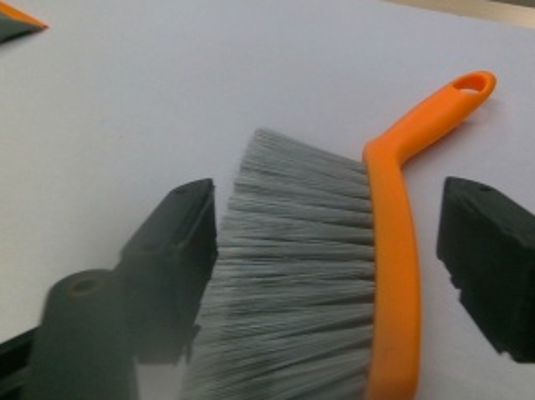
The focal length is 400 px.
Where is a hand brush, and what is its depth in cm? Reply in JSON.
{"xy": [310, 322], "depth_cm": 13.9}
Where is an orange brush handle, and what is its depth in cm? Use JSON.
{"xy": [439, 113], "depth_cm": 21.1}
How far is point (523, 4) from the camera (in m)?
1.222
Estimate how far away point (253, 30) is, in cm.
31.9
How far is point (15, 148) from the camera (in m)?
0.221
